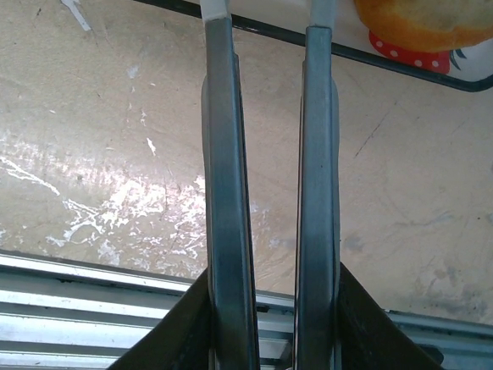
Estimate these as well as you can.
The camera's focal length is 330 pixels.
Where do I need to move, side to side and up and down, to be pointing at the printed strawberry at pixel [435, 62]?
113 mm right / 30 mm up
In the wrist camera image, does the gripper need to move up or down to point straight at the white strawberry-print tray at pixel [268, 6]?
up
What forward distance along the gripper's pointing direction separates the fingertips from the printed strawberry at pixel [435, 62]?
roughly 174 mm
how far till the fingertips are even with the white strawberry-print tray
roughly 146 mm
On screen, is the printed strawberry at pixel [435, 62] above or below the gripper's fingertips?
above
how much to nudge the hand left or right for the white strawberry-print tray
5 mm left
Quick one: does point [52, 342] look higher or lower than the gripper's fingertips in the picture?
lower
